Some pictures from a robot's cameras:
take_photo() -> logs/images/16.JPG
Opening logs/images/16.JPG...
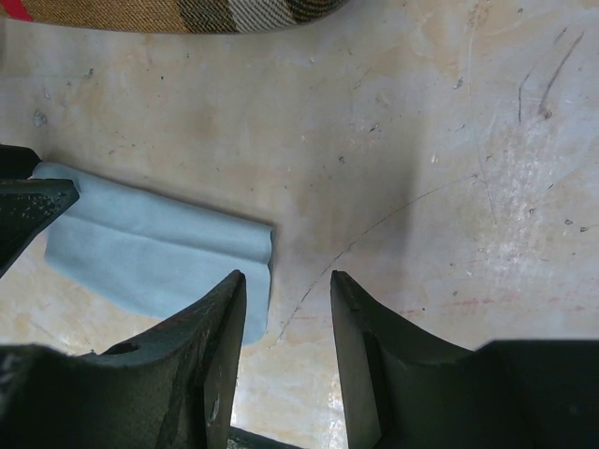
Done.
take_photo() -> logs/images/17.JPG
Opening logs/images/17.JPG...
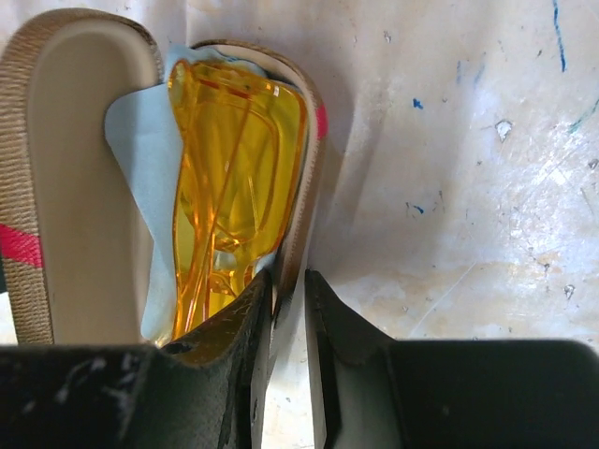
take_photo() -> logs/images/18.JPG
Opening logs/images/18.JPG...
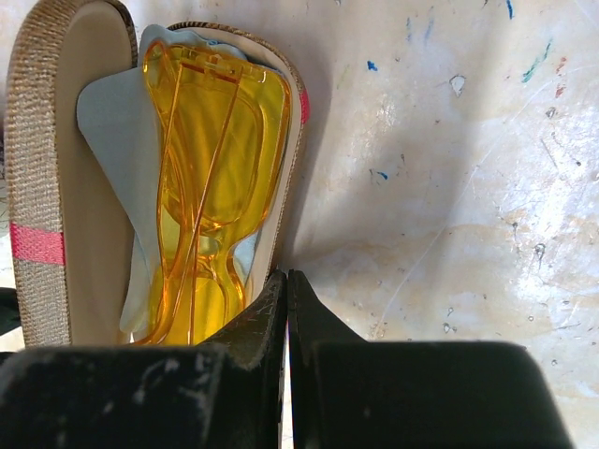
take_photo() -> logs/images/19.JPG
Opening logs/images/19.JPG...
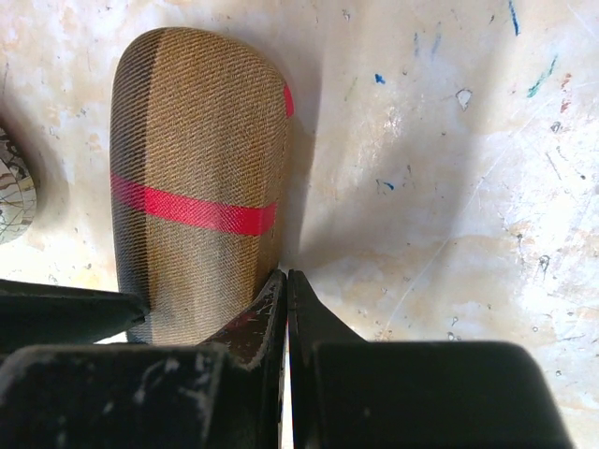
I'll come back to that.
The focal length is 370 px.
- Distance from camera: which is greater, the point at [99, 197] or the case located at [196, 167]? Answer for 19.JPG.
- the point at [99, 197]
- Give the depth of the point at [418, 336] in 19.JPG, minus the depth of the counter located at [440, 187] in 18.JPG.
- 22 mm
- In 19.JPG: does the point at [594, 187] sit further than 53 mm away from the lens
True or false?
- true
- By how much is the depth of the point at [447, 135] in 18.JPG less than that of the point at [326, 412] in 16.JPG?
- 76 mm
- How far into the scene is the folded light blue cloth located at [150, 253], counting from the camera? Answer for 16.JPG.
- 192 mm
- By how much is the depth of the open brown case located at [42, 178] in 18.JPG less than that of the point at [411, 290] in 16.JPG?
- 61 mm
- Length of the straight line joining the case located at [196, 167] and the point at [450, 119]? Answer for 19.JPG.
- 78 mm
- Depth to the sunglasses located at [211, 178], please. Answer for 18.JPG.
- 130 mm
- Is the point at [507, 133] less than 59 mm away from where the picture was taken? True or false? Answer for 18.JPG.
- false
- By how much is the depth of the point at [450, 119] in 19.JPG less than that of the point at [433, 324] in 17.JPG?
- 28 mm
